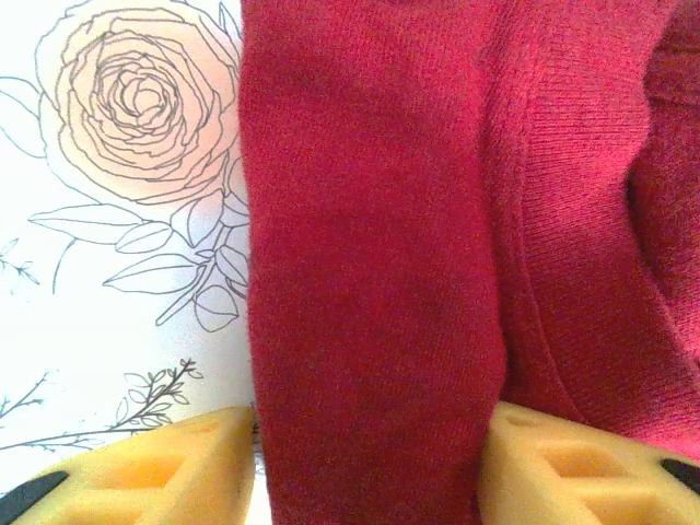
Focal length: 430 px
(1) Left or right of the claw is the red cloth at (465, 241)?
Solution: right
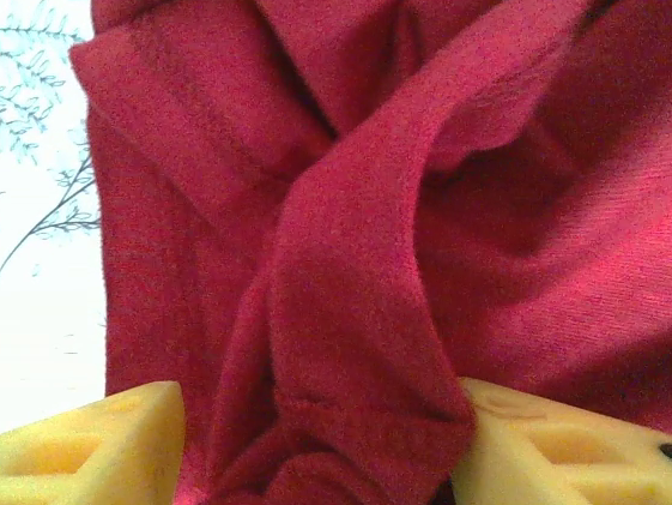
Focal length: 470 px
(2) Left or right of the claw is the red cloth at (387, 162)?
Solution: right
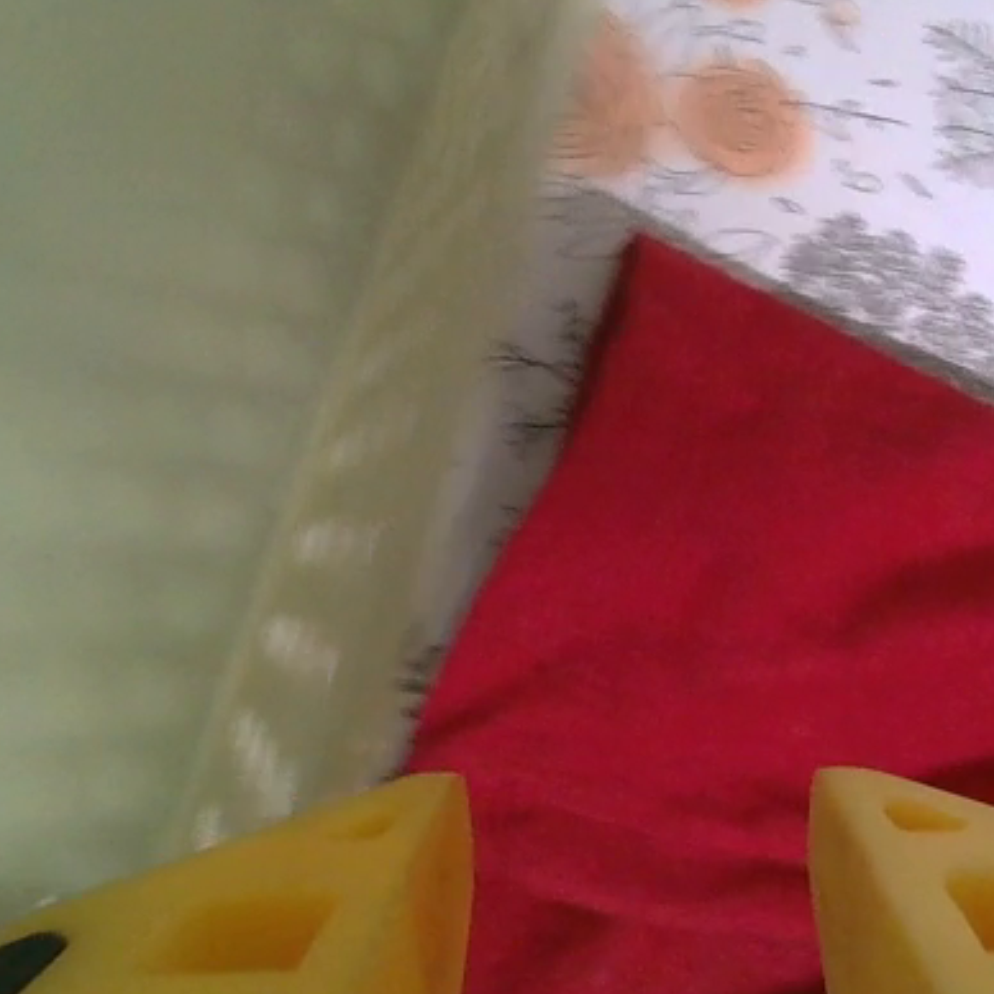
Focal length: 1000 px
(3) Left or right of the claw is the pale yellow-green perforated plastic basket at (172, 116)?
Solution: left
